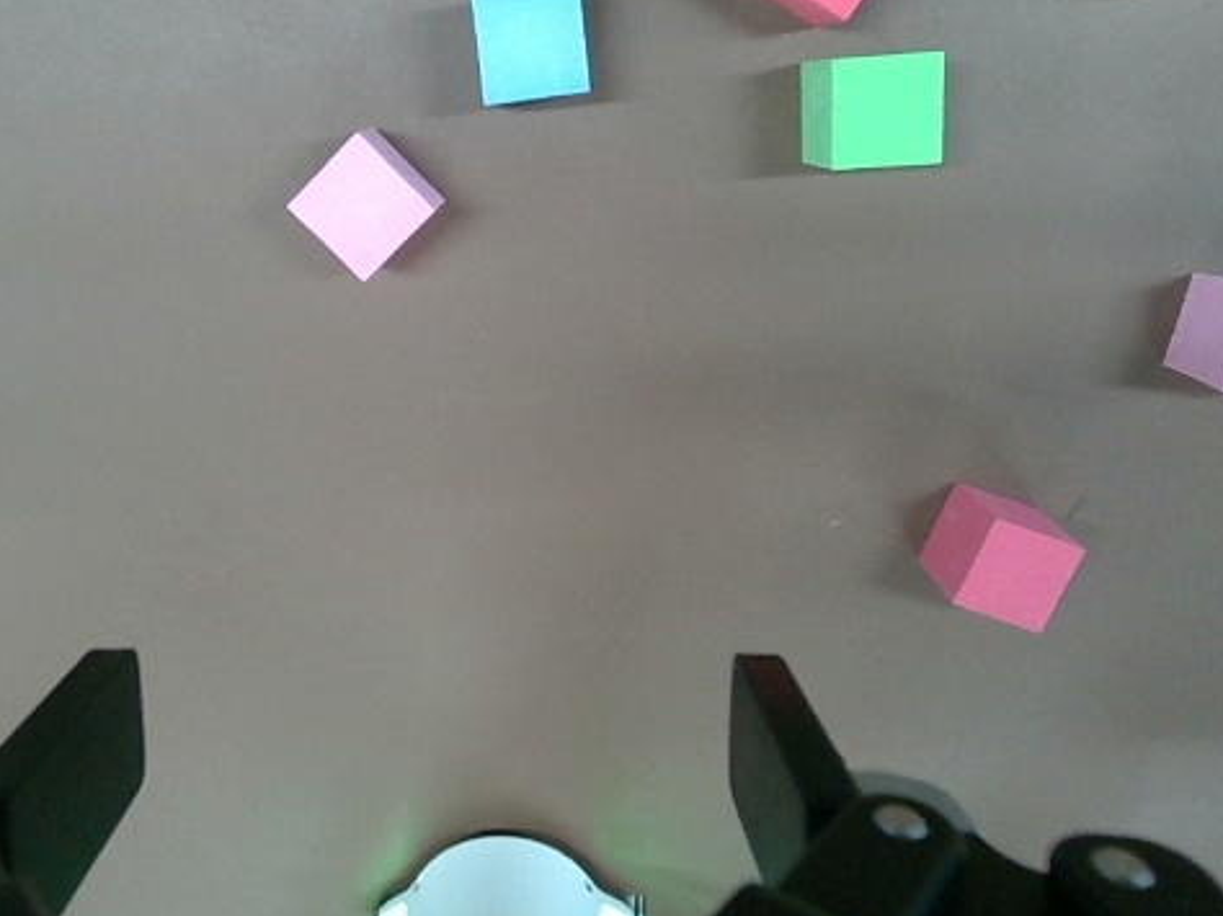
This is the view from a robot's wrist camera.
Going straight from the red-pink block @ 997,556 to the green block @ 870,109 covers two hundred seventy-nine millimetres.
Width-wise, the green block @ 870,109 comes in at seventy-four millimetres.
